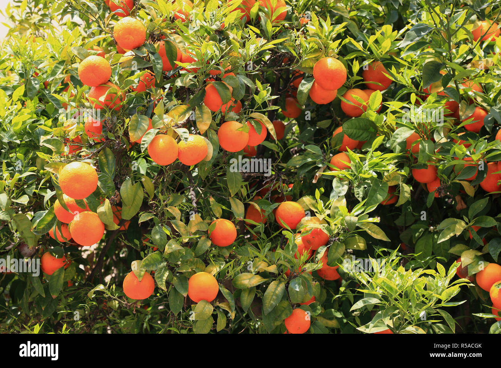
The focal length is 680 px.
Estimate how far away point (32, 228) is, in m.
1.444
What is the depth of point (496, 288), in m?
1.377
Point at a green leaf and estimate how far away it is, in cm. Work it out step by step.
Location: (130, 199)
Edge pixels: (129, 219), (131, 180)
Apparent span = sqrt((131 - 129)**2 + (219 - 180)**2) = 39 px
Actual span ~ 8.0 cm
Depth = focal length * actual span / apparent span = 680 * 8.0 / 39 = 139.5 cm
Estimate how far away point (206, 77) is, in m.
1.401
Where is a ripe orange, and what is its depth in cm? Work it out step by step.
Location: (78, 179)
Edge pixels: (59, 176), (96, 184)
Apparent span = sqrt((96 - 59)**2 + (184 - 176)**2) = 38 px
Actual span ~ 7.2 cm
Depth = focal length * actual span / apparent span = 680 * 7.2 / 38 = 128.8 cm
